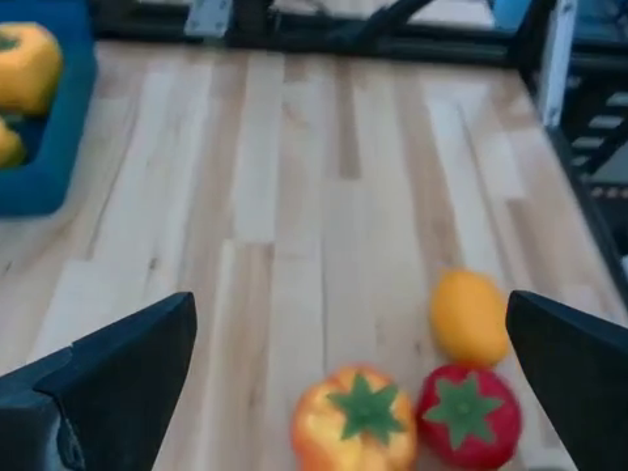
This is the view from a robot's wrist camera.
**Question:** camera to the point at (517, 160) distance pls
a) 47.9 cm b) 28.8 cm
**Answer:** a

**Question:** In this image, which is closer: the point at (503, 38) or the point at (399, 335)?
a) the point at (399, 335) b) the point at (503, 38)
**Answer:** a

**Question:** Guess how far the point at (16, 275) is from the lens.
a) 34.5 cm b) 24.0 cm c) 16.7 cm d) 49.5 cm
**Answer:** a

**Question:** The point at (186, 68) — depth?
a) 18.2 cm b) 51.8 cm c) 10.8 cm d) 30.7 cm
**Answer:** b

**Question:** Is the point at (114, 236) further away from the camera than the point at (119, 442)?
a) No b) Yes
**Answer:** b

